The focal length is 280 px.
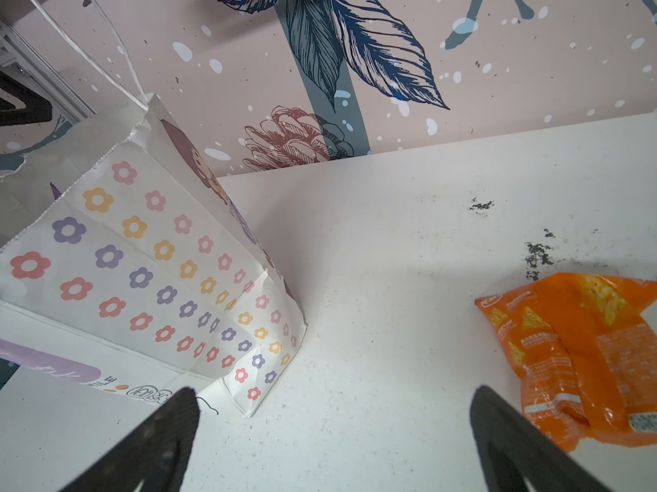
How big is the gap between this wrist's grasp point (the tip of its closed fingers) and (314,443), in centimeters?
22.1

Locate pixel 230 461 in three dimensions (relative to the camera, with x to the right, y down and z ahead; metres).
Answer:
(-0.101, 0.209, 0.292)

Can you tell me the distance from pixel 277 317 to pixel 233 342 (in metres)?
0.046

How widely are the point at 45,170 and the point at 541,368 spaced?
417mm

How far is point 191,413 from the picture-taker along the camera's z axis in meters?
0.092

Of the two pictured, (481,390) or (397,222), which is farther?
(397,222)

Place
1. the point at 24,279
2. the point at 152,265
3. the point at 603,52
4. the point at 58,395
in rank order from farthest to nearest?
the point at 58,395 → the point at 603,52 → the point at 152,265 → the point at 24,279

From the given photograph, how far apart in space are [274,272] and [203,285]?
0.077 m

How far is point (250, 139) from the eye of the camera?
0.596 meters

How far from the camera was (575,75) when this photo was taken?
355 mm

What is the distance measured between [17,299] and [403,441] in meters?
0.282

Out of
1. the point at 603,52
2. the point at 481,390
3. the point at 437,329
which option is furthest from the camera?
the point at 603,52

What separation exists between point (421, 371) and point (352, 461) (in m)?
0.099

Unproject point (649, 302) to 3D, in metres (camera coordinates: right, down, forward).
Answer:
(0.227, 0.037, 0.189)

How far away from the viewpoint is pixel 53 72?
1.954 feet

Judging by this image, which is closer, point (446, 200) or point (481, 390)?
point (481, 390)

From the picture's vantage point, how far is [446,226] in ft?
1.181

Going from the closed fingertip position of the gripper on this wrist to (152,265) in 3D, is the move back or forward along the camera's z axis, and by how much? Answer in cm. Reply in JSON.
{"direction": "forward", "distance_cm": 9.5}

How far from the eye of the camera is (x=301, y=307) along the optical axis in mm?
371

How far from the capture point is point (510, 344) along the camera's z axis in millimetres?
224

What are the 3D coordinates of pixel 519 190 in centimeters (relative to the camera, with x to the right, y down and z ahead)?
(24.7, -6.7, 34.9)

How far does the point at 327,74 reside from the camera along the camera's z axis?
452 mm

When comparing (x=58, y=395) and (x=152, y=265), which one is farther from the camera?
(x=58, y=395)

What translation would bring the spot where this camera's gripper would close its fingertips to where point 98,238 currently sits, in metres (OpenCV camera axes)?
(-0.135, -0.054, 0.068)

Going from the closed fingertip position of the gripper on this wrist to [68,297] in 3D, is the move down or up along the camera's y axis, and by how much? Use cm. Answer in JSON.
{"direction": "up", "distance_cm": 2.2}

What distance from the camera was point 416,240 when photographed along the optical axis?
14.34 inches

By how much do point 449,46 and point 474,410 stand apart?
0.437 metres
